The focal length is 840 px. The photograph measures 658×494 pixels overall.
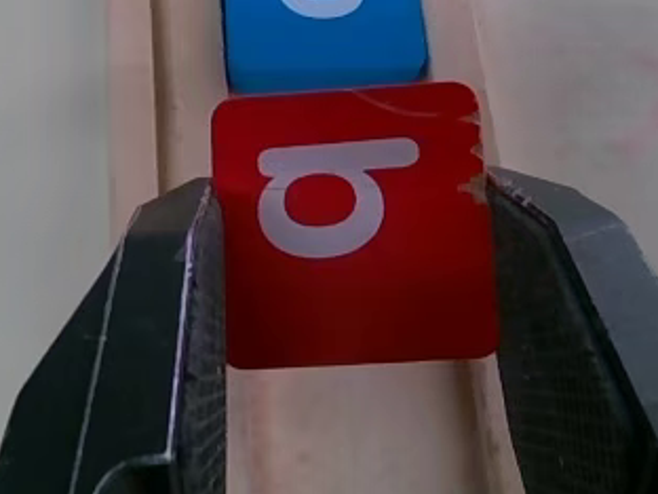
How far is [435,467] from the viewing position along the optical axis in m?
0.12

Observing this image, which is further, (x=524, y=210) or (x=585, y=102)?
(x=585, y=102)

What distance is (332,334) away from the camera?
0.302ft

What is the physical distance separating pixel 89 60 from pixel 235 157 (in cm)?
4.9

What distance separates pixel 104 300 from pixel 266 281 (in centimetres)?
2.5

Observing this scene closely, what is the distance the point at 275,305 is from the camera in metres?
0.09

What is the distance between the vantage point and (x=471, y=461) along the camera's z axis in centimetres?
12.2

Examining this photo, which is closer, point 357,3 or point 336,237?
point 336,237

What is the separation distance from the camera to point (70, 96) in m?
0.13

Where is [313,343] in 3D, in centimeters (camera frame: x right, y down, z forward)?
(-0.2, 1.0, 9.2)

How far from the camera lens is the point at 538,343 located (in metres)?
0.08

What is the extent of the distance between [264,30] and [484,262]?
51 millimetres

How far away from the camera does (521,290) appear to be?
8.5cm

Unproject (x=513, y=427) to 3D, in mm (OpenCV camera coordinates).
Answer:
(20, 19, 94)

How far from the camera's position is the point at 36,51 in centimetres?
13.3

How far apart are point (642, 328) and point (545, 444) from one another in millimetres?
18

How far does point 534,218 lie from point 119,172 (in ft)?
0.23

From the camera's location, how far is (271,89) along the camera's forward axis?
0.400 feet

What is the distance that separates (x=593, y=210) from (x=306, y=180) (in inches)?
1.24

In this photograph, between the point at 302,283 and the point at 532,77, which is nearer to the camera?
the point at 302,283

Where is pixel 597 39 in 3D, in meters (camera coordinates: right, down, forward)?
(0.045, -0.035, 0.140)
